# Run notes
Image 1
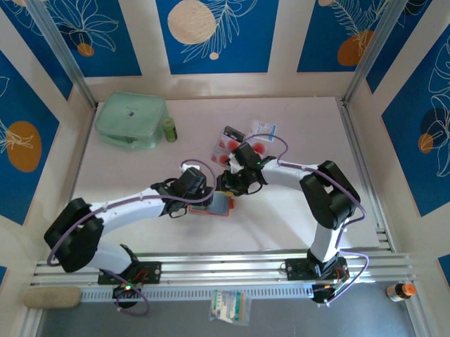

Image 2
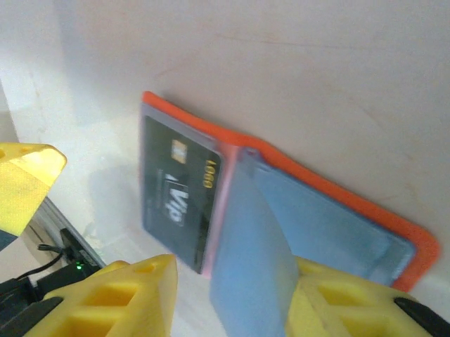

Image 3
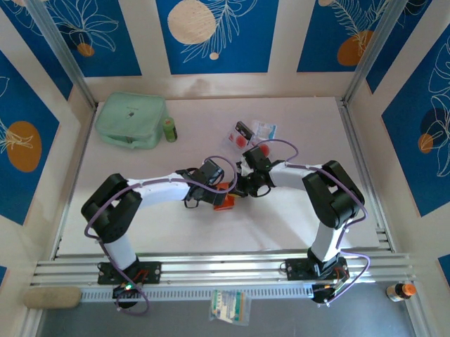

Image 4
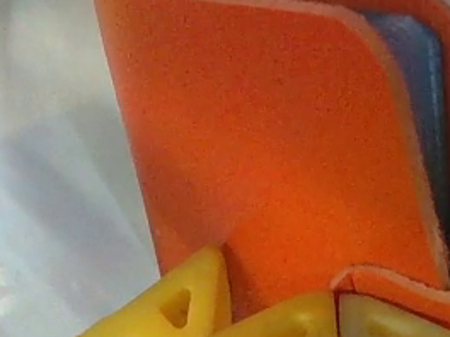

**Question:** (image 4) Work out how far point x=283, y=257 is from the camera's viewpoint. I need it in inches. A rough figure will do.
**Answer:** 4

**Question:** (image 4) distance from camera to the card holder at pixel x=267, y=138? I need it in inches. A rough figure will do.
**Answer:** 4

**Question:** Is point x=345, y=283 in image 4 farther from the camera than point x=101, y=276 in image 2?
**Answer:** yes

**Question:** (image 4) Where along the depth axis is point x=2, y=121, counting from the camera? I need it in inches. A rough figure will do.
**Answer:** 9

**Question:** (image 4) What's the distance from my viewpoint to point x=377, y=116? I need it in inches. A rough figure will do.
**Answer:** 3

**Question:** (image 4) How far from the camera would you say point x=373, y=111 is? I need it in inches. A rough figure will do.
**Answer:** 3

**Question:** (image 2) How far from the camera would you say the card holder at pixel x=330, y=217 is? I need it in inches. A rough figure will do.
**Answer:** 4

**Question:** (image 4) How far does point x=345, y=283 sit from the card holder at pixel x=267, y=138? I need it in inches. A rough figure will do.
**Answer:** 1

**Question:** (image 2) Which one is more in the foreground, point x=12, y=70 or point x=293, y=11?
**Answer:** point x=293, y=11

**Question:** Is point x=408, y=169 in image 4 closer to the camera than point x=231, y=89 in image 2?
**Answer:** yes

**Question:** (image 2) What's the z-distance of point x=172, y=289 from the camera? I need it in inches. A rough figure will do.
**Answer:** 4

